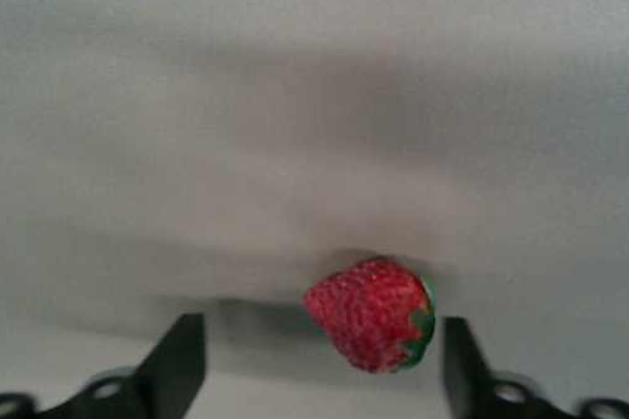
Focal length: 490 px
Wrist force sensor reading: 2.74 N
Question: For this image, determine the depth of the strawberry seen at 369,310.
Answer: 134 millimetres

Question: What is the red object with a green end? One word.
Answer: Strawberry

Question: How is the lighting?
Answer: The lighting is soft and rather dim, with blurry shadows on the pale surface.

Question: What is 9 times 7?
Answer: It's 63

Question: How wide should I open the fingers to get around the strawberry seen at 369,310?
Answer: 32 millimetres

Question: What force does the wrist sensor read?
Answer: The wrist sensor reads 2.74 N.

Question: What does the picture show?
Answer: A red fruit with a green leafy end lies on a plain pale surface between two dark gripper fingers.

